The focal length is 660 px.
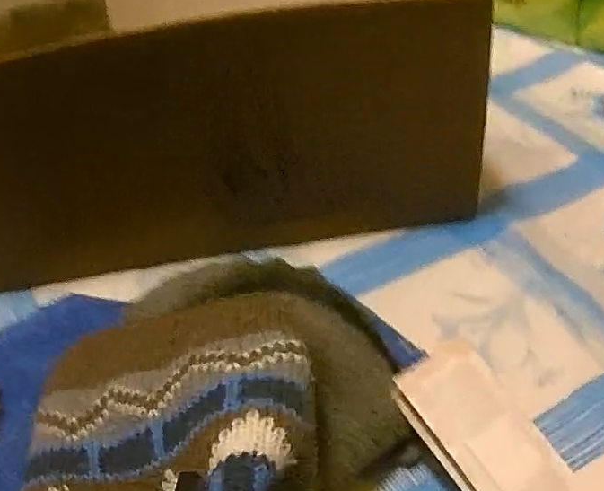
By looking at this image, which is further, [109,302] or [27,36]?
[27,36]

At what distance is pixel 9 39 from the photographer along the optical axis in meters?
0.36

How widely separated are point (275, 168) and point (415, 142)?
0.06 metres

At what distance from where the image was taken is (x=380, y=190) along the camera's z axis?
12.31 inches

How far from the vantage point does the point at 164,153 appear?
282 mm

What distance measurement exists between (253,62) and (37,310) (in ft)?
0.46

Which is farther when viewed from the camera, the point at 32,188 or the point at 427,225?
the point at 427,225

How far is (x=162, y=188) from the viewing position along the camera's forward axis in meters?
0.29

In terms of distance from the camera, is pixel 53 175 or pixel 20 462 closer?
pixel 20 462

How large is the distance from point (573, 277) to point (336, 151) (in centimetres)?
12.3

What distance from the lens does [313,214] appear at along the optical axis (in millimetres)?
315

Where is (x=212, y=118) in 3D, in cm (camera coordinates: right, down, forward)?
(-3.7, -5.3, 27.6)

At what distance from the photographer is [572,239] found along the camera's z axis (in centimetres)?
31.6

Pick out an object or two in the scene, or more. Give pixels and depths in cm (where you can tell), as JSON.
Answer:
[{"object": "pink flat packet", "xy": [503, 437], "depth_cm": 20.5}, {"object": "blue towel", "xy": [19, 419]}]

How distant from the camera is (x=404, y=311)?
283mm

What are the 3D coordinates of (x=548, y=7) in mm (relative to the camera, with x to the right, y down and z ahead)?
(209, -203, 514)

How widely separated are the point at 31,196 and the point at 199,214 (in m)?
0.08

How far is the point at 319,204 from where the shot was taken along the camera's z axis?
31.1 centimetres
